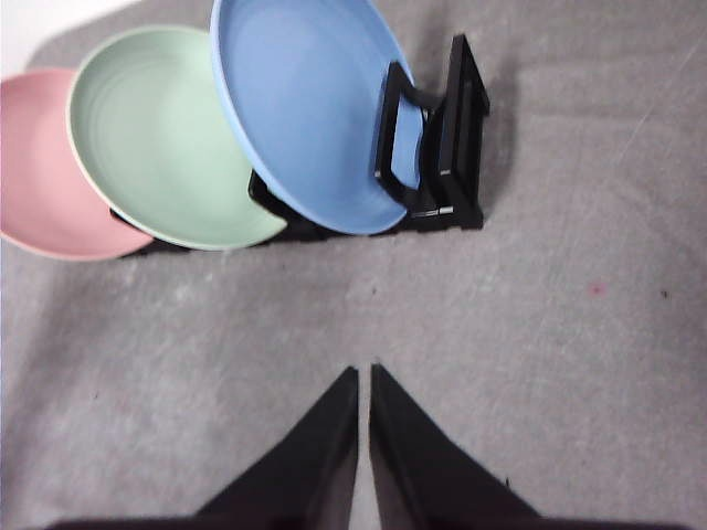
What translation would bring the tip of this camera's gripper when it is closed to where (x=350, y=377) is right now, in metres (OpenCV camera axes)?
(-0.004, -0.004, -0.011)

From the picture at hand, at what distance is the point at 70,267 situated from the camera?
23.10 inches

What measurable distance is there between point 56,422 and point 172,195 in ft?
0.894

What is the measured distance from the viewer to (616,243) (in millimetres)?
325

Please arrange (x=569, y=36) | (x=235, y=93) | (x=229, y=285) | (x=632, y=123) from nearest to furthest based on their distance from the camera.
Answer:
(x=235, y=93) → (x=632, y=123) → (x=569, y=36) → (x=229, y=285)

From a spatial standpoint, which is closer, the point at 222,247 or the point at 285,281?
the point at 222,247

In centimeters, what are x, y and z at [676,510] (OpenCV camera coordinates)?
(16.4, 12.9, 26.0)

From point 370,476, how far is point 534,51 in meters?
0.356

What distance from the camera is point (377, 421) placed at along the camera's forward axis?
100 millimetres

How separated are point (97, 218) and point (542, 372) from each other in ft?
1.424

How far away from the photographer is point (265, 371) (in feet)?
1.321

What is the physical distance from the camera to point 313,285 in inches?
16.43

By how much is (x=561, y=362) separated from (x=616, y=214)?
10.6 centimetres

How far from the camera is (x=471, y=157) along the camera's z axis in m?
0.373

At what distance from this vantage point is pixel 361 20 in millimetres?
375

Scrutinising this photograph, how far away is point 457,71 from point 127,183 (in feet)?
0.846

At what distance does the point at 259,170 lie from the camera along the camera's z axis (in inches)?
11.23

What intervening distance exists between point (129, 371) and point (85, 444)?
0.075m

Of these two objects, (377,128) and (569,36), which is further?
(569,36)

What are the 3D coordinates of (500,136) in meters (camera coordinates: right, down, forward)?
(0.110, -0.101, 0.396)

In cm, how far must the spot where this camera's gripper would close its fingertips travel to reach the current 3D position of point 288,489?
5.3

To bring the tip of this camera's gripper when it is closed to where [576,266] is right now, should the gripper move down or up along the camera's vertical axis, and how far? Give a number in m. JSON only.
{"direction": "up", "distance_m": 0.028}

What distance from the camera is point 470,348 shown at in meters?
0.341

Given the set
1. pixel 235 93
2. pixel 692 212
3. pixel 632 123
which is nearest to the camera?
pixel 235 93

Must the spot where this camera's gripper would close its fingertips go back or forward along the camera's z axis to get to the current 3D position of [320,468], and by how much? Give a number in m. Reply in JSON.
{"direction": "back", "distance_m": 0.046}

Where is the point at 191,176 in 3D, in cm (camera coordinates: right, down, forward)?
(-14.3, -7.3, 41.9)
